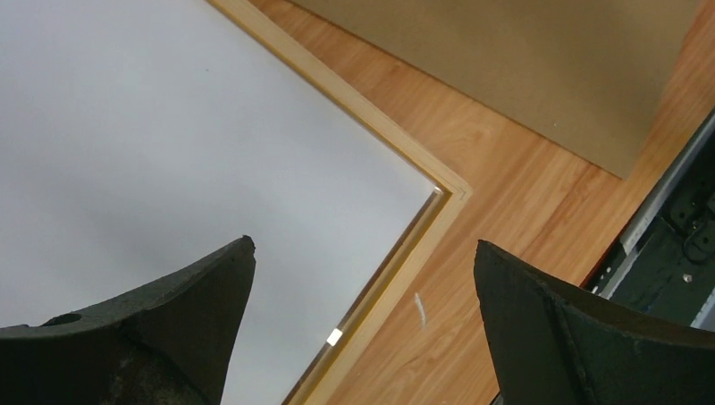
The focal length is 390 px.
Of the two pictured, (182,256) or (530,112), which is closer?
(182,256)

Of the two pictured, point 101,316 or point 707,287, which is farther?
point 707,287

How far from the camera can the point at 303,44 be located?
0.296 m

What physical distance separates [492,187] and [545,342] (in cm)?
25.8

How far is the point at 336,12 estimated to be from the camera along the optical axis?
298 millimetres

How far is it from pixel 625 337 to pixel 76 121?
32.1cm

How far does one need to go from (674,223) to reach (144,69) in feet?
1.591

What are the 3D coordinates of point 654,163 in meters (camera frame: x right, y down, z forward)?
(0.289, -0.038, 0.365)

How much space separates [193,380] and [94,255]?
0.229 m

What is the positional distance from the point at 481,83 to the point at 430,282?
0.571 feet

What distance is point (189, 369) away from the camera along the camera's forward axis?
95 millimetres

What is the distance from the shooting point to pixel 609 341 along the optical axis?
2.63 inches

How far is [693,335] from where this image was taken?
0.066 m

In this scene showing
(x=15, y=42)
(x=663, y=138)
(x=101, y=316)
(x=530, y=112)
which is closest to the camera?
(x=101, y=316)

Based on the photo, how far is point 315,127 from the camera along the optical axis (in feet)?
0.971

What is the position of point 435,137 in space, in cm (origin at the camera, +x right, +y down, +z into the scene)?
(6.5, -5.4, 32.1)

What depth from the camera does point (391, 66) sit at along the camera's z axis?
31.0 cm

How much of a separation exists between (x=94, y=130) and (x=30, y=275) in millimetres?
109

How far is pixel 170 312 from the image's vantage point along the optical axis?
0.085 metres

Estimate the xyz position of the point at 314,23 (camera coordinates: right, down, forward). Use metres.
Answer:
(-0.033, -0.137, 0.297)

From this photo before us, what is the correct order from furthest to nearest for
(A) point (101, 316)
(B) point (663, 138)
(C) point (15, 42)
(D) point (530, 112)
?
(B) point (663, 138)
(D) point (530, 112)
(C) point (15, 42)
(A) point (101, 316)

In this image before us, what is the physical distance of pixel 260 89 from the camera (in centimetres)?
28.7
